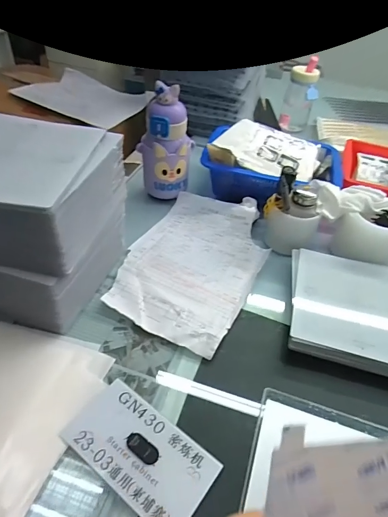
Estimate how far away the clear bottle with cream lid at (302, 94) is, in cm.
94.9
